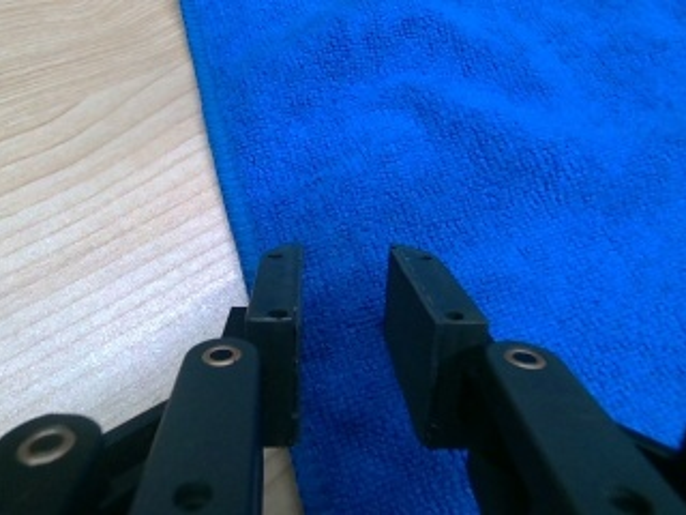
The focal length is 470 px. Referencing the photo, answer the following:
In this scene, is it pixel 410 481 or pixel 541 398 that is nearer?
pixel 541 398

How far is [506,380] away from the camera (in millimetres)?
66

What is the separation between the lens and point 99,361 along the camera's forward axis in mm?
112

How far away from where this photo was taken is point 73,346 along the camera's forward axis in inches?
4.42

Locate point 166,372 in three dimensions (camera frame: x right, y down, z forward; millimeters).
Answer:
(-45, 29, 113)

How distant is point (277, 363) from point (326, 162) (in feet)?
0.250

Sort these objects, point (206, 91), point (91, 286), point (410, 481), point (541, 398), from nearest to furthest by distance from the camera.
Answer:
point (541, 398)
point (410, 481)
point (91, 286)
point (206, 91)

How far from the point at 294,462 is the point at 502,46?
0.158 meters

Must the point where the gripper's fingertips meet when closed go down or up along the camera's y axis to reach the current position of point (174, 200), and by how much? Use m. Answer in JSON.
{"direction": "up", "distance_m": 0.024}

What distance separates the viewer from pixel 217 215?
13.4 cm

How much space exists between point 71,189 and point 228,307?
6.0 centimetres

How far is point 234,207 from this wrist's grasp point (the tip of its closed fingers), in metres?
0.044

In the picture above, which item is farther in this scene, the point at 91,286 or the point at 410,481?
the point at 91,286

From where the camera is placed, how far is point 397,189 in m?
0.135

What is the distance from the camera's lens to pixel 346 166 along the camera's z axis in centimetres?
13.7

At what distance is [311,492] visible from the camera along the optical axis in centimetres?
10.5

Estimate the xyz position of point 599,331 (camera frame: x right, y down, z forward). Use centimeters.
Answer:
(7.0, 2.0, 13.5)

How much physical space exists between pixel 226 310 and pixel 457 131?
9.1 cm

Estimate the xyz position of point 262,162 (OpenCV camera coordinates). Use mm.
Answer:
(-24, -28, 135)

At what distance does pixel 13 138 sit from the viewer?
13.5 centimetres

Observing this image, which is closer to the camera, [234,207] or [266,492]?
[266,492]

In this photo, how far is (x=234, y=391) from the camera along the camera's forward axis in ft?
0.200

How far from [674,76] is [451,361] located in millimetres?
172

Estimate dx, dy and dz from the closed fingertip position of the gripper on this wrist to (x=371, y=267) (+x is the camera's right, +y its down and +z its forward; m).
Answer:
(0.008, -0.005, 0.009)

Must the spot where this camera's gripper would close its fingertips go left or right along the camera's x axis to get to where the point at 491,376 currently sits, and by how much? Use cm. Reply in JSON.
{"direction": "right", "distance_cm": 2.2}

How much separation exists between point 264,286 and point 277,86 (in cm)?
9.0

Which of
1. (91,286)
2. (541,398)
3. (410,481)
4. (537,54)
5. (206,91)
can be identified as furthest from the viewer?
(537,54)
